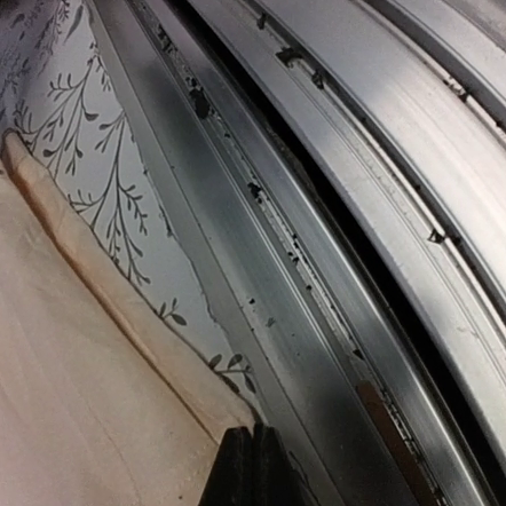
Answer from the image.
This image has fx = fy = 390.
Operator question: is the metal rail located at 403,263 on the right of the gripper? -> yes
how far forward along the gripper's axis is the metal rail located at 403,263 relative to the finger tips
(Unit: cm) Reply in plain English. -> About 1.4 cm along the axis.
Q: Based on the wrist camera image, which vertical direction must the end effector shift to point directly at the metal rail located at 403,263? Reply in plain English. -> Move up in the image.
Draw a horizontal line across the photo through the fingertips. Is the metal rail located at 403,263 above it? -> Yes.
